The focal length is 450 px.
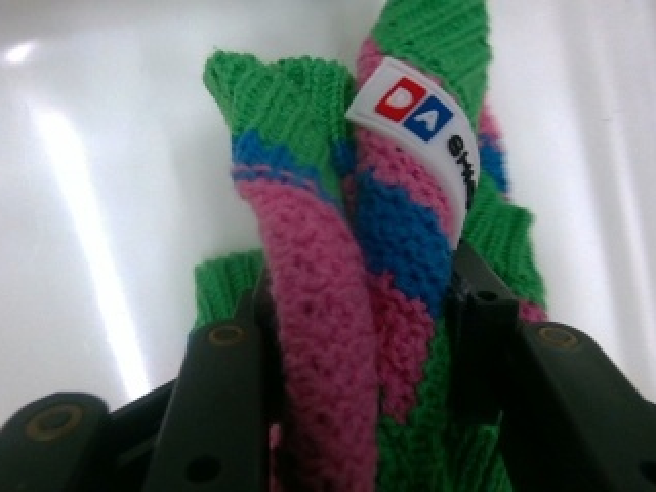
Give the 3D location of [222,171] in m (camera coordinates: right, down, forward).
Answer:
(-0.027, -0.019, 0.115)

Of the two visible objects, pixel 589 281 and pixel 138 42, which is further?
pixel 589 281

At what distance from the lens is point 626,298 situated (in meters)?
0.14

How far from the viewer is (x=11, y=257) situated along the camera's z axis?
0.11 meters

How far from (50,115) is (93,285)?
0.04 m

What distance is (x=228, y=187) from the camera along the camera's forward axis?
11.6 centimetres

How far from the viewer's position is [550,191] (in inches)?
5.26

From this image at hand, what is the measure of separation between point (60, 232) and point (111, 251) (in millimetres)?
13

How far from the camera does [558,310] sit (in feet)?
0.45

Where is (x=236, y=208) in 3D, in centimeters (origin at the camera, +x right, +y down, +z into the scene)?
(-2.4, -1.0, 11.5)

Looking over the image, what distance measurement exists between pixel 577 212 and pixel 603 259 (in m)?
0.02

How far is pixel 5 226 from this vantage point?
0.11 m

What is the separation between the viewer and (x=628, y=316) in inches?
5.62

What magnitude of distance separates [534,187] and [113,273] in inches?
4.71

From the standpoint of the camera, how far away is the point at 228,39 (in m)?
0.11

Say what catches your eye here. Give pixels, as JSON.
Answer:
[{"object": "white label", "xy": [421, 128]}]

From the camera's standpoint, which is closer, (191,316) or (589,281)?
(191,316)
